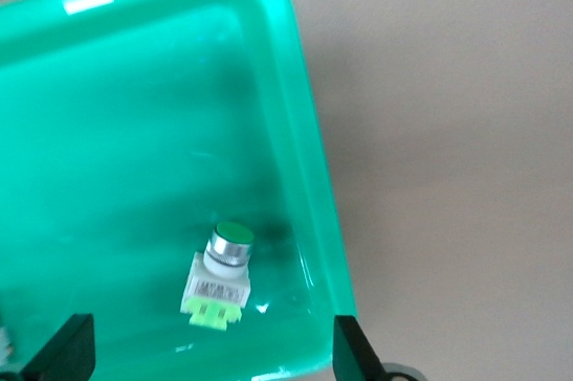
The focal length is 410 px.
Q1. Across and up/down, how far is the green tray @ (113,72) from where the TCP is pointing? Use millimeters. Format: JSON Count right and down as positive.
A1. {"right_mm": -61, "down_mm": -111}

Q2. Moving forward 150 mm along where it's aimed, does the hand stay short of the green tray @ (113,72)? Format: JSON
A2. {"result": false}

